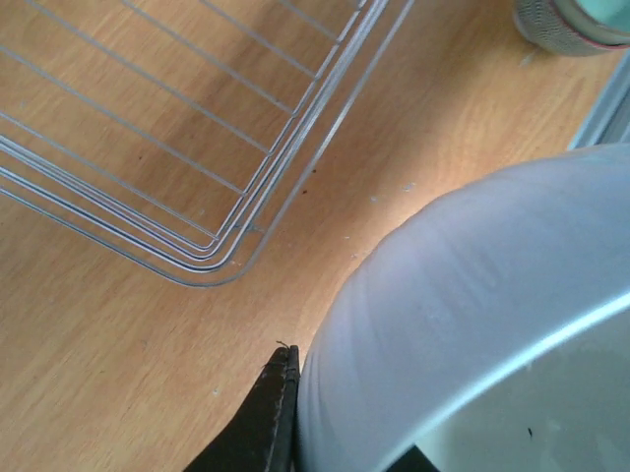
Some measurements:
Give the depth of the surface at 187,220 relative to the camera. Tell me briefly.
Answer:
Depth: 24.2 centimetres.
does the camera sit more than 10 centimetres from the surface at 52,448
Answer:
Yes
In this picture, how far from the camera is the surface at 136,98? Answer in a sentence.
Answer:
I'd estimate 24.0 centimetres.
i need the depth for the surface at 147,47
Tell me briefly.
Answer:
24.3 centimetres or so.
